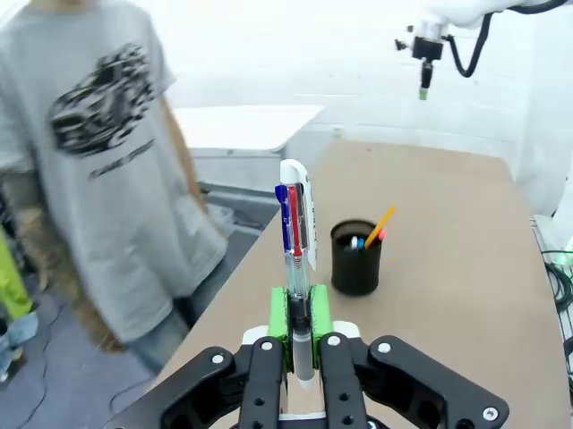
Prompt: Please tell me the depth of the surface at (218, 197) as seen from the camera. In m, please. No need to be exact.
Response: Close to 2.65 m.

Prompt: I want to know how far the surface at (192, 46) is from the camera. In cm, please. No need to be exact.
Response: Roughly 201 cm.

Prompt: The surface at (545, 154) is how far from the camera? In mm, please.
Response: Around 1415 mm.

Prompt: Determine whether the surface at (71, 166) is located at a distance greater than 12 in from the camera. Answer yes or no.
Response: yes

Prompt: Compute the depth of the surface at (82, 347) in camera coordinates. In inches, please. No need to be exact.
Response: About 55 in.

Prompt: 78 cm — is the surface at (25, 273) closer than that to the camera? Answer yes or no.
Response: no

